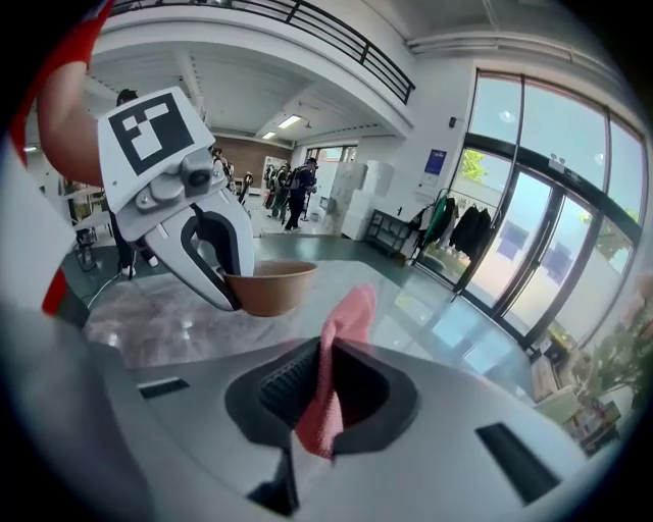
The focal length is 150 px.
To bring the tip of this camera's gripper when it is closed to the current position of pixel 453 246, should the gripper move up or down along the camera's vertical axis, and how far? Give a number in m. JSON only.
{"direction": "up", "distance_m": 0.341}

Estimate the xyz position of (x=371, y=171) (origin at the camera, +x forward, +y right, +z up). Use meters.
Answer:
(2.802, 0.888, 1.858)

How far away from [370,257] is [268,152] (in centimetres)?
614.2

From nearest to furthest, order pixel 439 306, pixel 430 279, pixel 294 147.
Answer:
pixel 439 306, pixel 430 279, pixel 294 147

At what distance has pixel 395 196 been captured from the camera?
2.778 metres

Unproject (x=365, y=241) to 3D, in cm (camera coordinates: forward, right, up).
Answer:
(329.2, 82.2, 48.0)

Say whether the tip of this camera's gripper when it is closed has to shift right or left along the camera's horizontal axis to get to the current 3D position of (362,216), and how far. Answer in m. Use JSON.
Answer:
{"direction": "right", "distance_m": 0.705}

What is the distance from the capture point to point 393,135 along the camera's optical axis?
8.398 feet

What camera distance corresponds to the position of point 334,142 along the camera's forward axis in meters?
4.145

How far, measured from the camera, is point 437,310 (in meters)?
1.678

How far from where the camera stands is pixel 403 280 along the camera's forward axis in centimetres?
212.3

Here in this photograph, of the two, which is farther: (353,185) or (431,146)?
(353,185)

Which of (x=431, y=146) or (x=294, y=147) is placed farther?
(x=294, y=147)

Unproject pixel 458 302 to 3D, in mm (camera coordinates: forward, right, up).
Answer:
(1992, 2086, -629)

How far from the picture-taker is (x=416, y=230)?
94.75 inches

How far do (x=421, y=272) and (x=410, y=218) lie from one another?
1.018 metres

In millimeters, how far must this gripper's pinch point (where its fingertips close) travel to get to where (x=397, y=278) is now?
2281

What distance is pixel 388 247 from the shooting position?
2810 millimetres

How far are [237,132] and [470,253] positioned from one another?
7.924 meters

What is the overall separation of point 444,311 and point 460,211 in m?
1.585

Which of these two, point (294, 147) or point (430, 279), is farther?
point (294, 147)

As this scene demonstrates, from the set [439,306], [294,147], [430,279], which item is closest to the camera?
[439,306]

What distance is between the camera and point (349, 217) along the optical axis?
3.316 m

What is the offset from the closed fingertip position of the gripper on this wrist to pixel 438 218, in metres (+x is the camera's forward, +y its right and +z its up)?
(1.913, 1.691, 0.734)

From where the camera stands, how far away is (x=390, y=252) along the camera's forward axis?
2.665 metres

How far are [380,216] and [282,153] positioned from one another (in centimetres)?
540.9

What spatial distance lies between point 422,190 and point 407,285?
1724 mm
